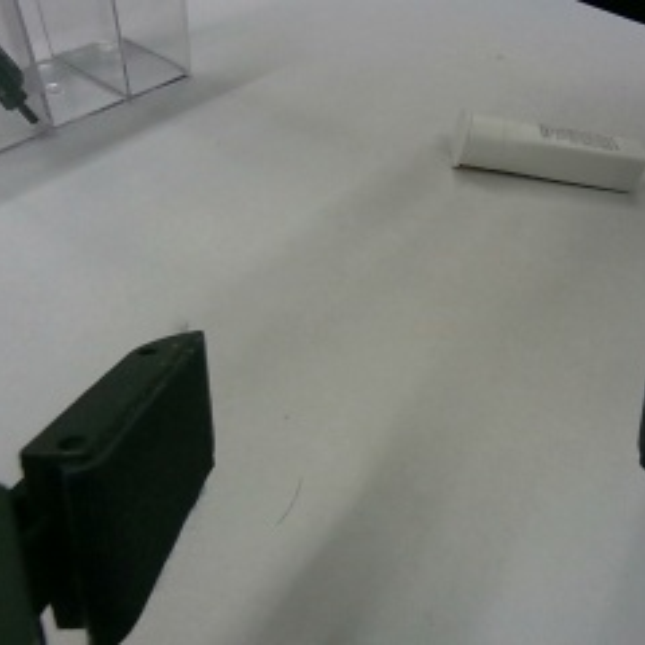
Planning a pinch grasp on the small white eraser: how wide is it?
0.9 inches
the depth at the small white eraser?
10.4 inches
